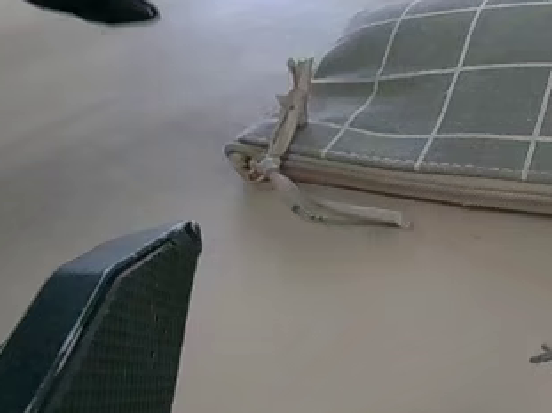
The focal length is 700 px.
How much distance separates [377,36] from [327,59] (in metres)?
0.026

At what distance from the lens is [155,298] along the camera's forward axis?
8.8cm

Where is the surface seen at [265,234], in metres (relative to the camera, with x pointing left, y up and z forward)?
(0.003, -0.010, 0.252)

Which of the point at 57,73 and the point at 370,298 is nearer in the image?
the point at 370,298

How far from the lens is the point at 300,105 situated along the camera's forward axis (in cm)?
28.7

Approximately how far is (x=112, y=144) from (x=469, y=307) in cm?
19.5

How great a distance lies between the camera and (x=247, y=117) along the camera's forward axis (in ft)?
1.045

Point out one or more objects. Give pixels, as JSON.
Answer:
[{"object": "pale zipper pull cord", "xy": [286, 128]}]

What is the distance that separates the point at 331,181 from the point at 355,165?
0.041 ft

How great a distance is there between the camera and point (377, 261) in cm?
22.5

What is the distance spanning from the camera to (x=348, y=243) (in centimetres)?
23.5

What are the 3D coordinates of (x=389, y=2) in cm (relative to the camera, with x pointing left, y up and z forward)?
(-6.4, 11.5, 38.4)

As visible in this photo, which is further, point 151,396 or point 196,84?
point 196,84

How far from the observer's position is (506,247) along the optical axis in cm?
21.2

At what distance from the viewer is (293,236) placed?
0.809 ft

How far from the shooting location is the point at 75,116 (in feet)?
1.208

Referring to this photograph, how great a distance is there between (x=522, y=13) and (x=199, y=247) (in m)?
0.203
